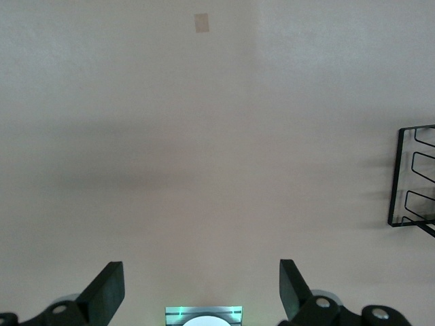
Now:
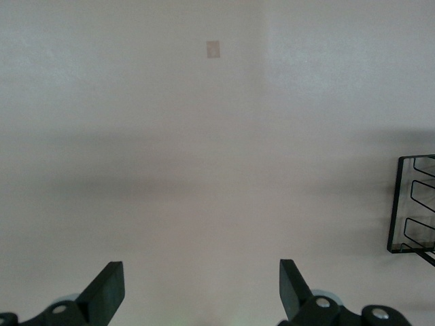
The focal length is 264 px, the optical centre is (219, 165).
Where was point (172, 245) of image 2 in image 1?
[172, 228]
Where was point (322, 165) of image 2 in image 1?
[320, 140]
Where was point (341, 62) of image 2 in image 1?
[337, 30]
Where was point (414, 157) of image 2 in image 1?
[416, 128]
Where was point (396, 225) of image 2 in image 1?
[397, 198]
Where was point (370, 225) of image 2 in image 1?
[370, 199]
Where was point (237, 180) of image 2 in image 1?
[233, 159]
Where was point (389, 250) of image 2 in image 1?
[389, 223]
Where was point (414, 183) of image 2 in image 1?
[416, 155]
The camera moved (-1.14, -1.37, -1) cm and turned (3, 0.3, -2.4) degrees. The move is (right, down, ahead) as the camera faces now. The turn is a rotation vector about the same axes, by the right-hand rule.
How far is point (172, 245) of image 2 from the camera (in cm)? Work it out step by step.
Match in image 1: (172, 228)
Lens distortion: small
Corrected for the turn = (172, 228) rotated by (-3, -0.3, 2.4) degrees = (167, 241)
Parallax in x = 167 - 172 = -5 px, too small to triangulate
Estimated depth ≈ 58.3 cm
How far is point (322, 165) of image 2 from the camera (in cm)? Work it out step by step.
Match in image 1: (320, 140)
Lens distortion: small
Corrected for the turn = (320, 140) rotated by (-3, -0.3, 2.4) degrees = (319, 158)
Parallax in y = 158 - 165 = -7 px, too small to triangulate
Estimated depth ≈ 54.7 cm
